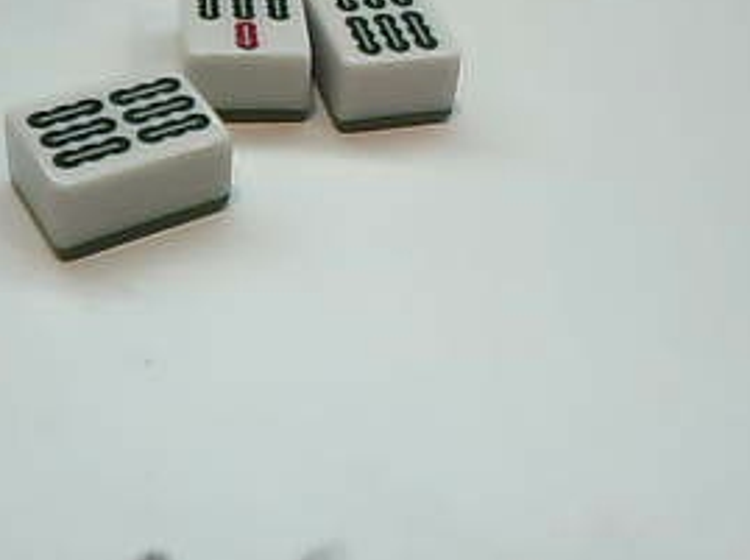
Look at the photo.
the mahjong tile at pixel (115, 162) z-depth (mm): 288
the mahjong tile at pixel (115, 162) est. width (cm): 4.9
